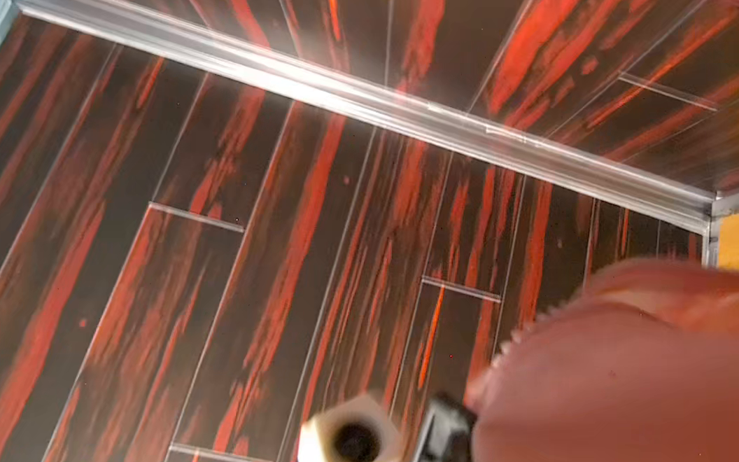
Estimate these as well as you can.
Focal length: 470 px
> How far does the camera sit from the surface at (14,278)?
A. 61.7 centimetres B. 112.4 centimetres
A.
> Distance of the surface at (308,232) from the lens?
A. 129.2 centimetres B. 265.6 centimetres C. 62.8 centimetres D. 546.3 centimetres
C.
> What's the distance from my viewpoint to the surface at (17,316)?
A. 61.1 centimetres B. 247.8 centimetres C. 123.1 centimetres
A.
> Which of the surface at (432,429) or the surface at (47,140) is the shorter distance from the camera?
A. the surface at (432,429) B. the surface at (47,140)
A.
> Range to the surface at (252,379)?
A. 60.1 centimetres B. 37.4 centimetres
A.
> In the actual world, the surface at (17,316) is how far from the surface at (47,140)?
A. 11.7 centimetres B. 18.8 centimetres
B.
